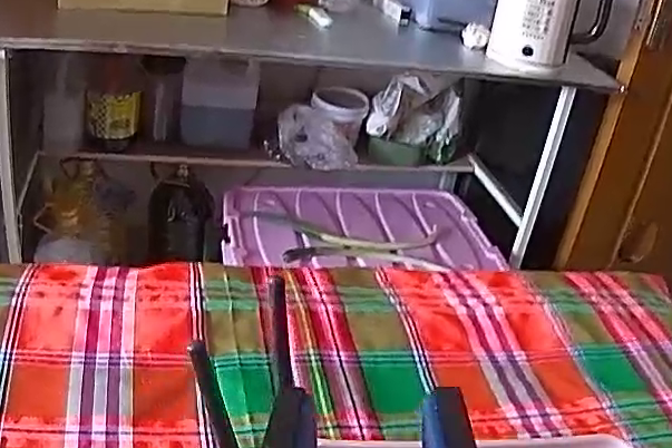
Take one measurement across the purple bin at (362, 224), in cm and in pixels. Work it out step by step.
True size ≈ 53.9 cm
Edges: (224, 224), (481, 229)
Size in the image = √((481 - 224)² + (229 - 224)²) = 257 px
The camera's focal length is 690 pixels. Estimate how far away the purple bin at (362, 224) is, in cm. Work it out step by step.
Depth = focal length · true size / size in the image = 690 · 53.9 / 257 = 144.7 cm
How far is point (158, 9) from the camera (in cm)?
113.2
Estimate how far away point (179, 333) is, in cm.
47.3
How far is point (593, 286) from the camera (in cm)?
63.7
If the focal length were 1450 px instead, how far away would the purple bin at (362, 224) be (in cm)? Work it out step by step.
Depth = focal length · true size / size in the image = 1450 · 53.9 / 257 = 304.1 cm
